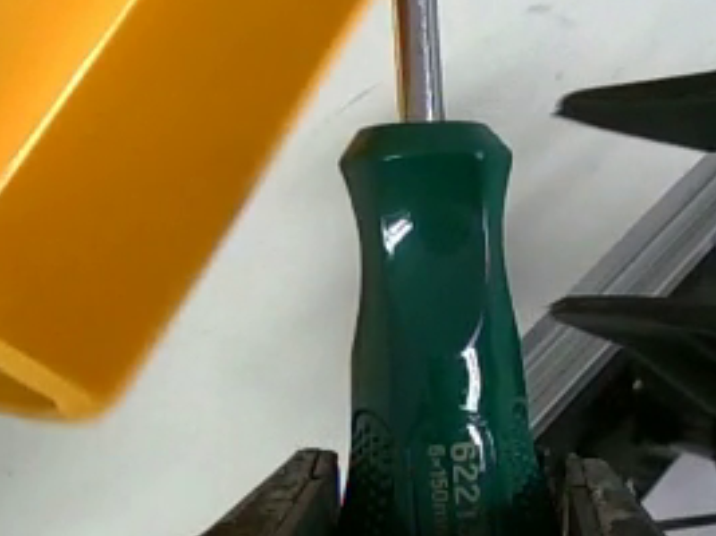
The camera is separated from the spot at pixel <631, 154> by 22.3 in.
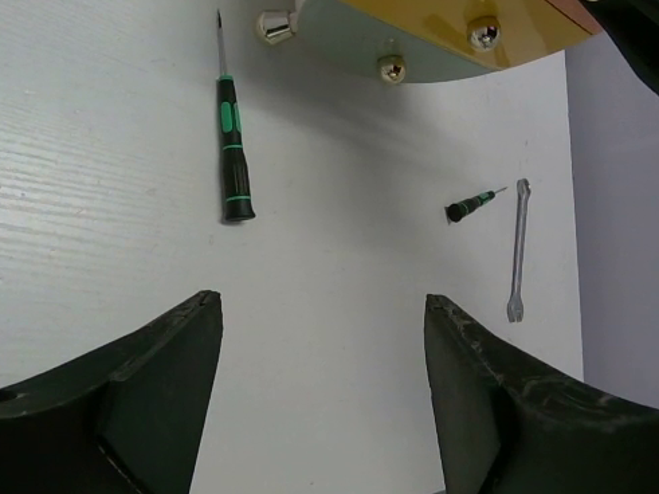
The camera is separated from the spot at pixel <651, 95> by 31.8 in.
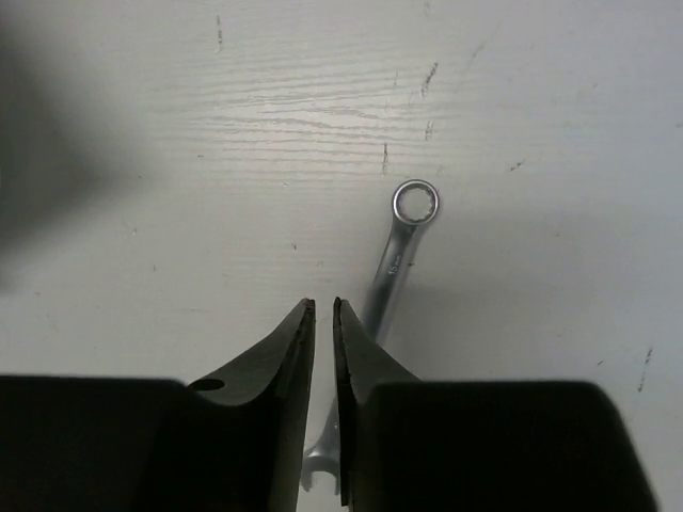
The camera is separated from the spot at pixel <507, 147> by 7.9 in.
